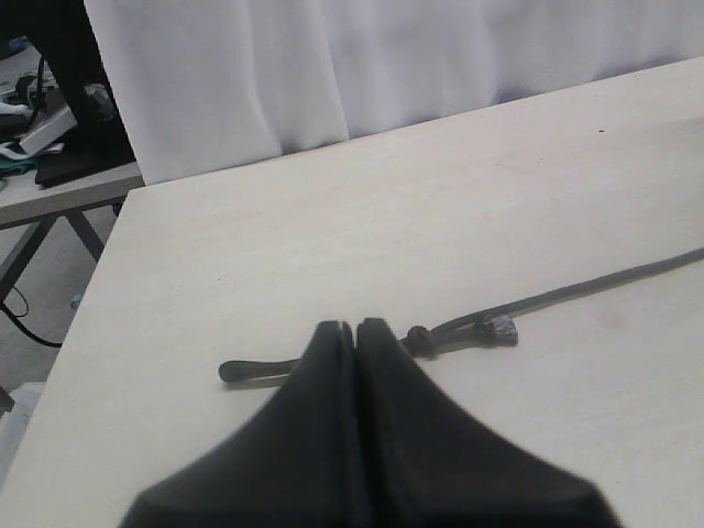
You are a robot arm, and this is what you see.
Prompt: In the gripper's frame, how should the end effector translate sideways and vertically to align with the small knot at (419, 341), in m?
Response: right 0.046 m, down 0.124 m

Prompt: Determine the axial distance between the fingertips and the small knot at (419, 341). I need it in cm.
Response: 22.2 cm

